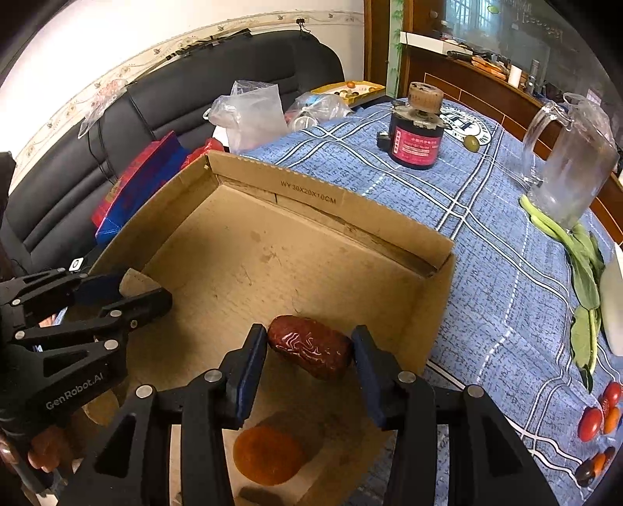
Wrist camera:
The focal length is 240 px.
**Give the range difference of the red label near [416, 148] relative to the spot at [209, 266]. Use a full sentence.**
The difference in camera distance, the red label near [416, 148] minus the spot at [209, 266], is 3.6 cm.

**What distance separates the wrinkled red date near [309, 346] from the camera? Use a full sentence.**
The distance from the camera to the wrinkled red date near [309, 346] is 10.3 cm.

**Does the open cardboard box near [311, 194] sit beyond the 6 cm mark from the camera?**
Yes

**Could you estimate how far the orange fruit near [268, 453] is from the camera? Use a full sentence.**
The camera is separated from the orange fruit near [268, 453] by 8.1 cm.

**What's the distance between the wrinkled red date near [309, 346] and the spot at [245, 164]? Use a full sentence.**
The distance from the wrinkled red date near [309, 346] to the spot at [245, 164] is 13.5 cm.

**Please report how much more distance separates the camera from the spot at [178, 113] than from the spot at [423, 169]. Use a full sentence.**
The range offset of the spot at [178, 113] beyond the spot at [423, 169] is 42.0 cm.

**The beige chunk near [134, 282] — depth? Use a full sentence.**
The camera sees the beige chunk near [134, 282] at a depth of 12.6 cm.

